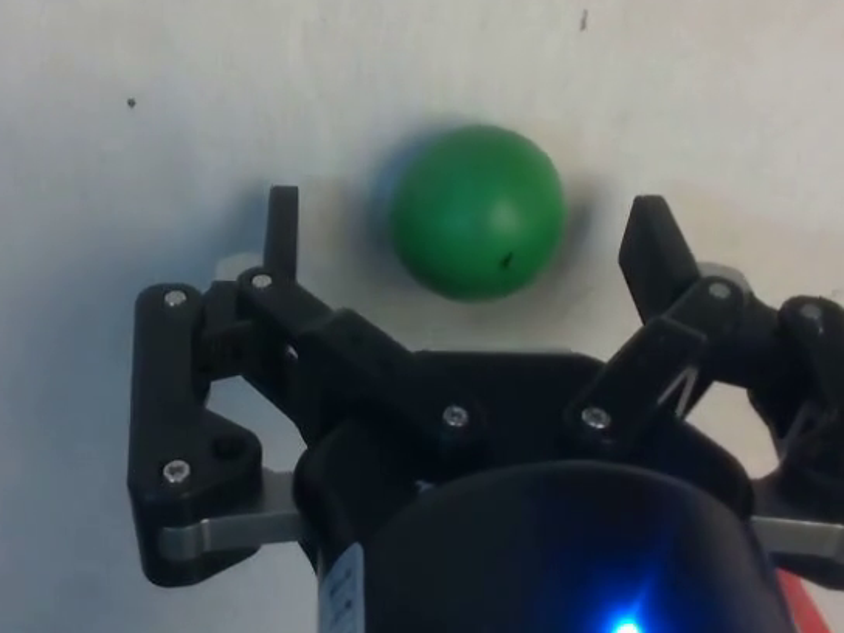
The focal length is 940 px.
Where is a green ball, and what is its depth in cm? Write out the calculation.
Location: (477, 221)
Endpoints: (415, 277), (541, 151)
Size in the image = √((541 - 415)² + (277 - 151)²) = 178 px
Actual size ≈ 4.3 cm
Depth = focal length × actual size / size in the image = 940 × 4.3 / 178 = 22.7 cm
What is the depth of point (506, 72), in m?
0.24
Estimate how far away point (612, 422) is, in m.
0.13
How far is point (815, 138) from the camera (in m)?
0.26
